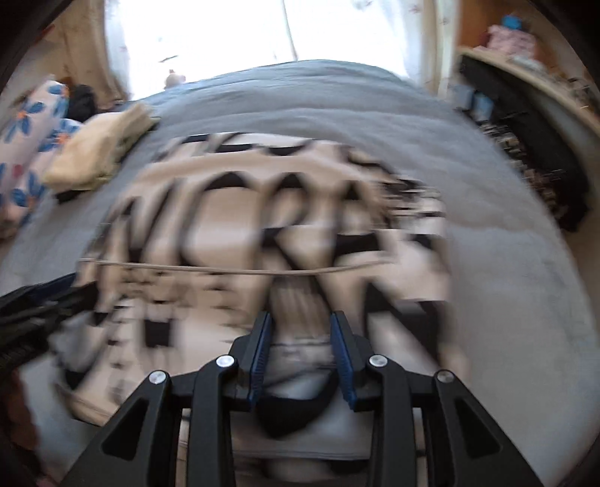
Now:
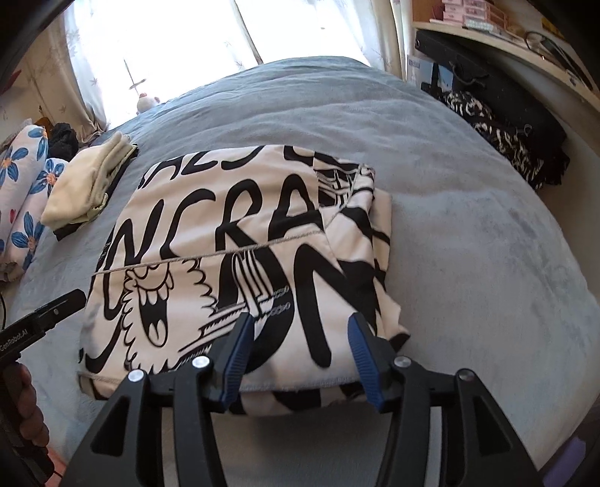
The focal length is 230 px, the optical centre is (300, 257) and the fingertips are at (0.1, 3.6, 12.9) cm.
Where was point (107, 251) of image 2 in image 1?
[107, 232]
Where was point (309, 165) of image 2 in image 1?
[369, 173]
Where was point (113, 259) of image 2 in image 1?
[112, 244]
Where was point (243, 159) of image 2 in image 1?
[287, 148]
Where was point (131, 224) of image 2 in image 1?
[141, 203]
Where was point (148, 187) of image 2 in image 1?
[167, 162]
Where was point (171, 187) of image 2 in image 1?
[199, 165]
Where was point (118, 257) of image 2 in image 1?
[119, 242]
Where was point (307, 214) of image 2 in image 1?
[370, 235]
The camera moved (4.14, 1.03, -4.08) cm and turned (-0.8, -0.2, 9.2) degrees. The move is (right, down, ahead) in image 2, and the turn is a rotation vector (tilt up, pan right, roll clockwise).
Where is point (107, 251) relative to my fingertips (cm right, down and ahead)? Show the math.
Match in image 1: (107, 232)
Lens distortion: too large to triangulate
Depth ~ 18.7 cm
Right of the camera ~ -21.3 cm
Down from the camera ~ -0.7 cm
Offset = (right, down, depth) - fingertips = (-21.3, -0.7, 18.7) - (0.1, 3.6, 12.9) = (-21.4, -4.3, 5.8) cm
Would the fingertips close on that exact spot? no
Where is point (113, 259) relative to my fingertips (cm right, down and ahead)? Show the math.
Match in image 1: (112, 244)
Lens distortion: too large to triangulate
Depth ~ 18.0 cm
Right of the camera ~ -19.4 cm
Down from the camera ~ 0.2 cm
Offset = (right, down, depth) - fingertips = (-19.4, 0.2, 18.0) - (0.1, 3.6, 12.9) = (-19.5, -3.4, 5.1) cm
Would the fingertips close on that exact spot? no
